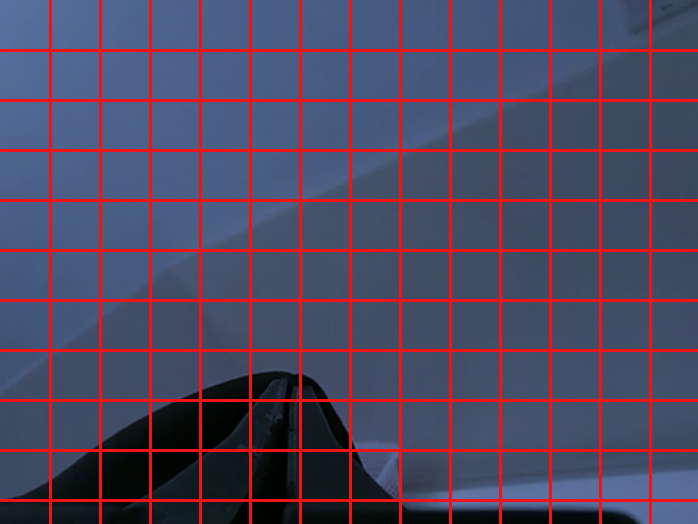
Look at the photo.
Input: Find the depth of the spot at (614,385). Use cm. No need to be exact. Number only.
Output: 90
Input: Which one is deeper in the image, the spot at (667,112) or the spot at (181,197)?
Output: spot at (181,197)
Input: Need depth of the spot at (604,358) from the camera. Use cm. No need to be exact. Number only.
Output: 89
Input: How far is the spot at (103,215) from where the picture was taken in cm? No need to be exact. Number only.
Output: 125
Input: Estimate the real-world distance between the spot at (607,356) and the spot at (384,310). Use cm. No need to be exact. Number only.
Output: 32
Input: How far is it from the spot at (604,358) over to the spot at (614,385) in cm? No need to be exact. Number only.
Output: 5
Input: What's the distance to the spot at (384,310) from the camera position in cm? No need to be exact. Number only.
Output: 100
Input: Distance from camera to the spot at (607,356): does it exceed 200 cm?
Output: No.
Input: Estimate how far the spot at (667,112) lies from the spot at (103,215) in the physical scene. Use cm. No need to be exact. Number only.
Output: 97
